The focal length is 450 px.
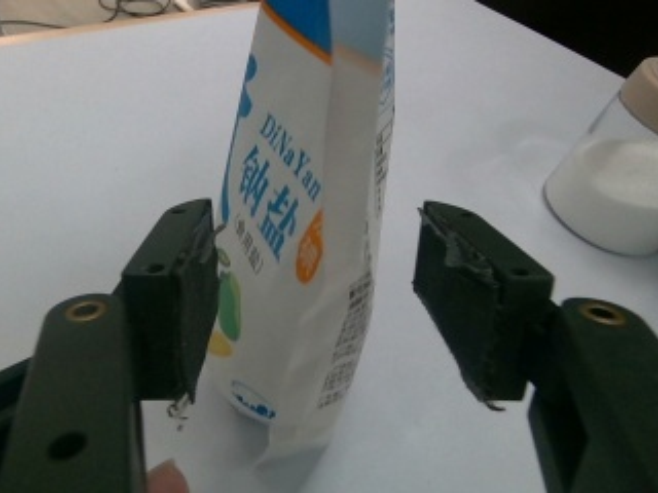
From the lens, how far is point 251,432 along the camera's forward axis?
16.8cm

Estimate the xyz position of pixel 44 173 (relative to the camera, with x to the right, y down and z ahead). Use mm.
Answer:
(-153, -39, 226)

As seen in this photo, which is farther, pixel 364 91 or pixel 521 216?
pixel 521 216

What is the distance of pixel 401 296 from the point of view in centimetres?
23.2

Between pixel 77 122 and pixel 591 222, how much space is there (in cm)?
32.3

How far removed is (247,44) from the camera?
374 millimetres

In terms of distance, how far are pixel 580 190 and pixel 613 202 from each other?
0.063ft

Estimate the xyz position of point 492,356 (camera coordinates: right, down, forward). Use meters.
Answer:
(0.029, 0.020, 0.084)

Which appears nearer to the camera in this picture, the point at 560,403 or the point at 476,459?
the point at 560,403

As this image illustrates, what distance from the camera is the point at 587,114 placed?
16.89 inches

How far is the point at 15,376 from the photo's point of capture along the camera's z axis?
66 mm

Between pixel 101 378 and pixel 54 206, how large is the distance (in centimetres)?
19.3

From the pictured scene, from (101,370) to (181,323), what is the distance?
19 mm

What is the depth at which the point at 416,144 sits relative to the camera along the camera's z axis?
33.0 centimetres

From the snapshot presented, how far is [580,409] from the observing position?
0.213 feet

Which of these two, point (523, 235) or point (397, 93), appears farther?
point (397, 93)

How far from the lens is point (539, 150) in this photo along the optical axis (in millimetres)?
365
